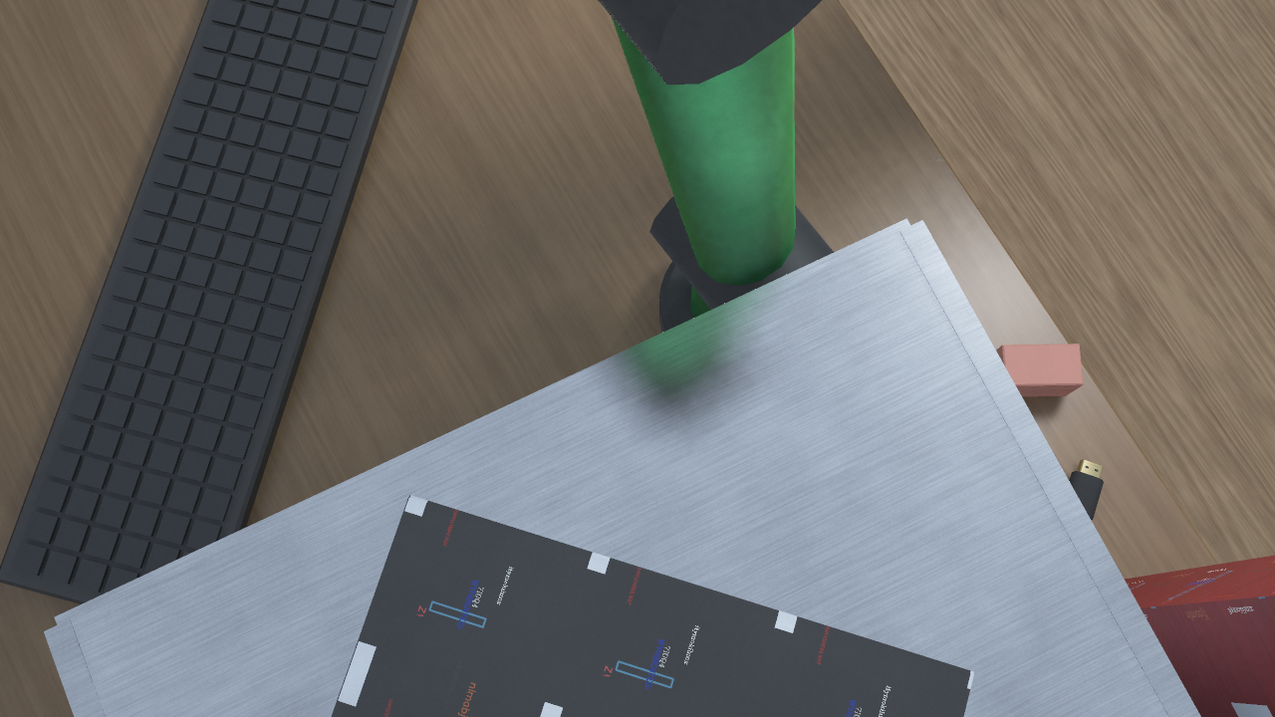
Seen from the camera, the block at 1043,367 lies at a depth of 0.73 m.
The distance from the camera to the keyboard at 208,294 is 0.77 m.
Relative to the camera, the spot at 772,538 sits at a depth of 0.48 m.
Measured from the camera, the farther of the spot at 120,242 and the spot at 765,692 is the spot at 120,242.
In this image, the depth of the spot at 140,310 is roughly 0.77 m.
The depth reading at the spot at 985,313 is 0.78 m.
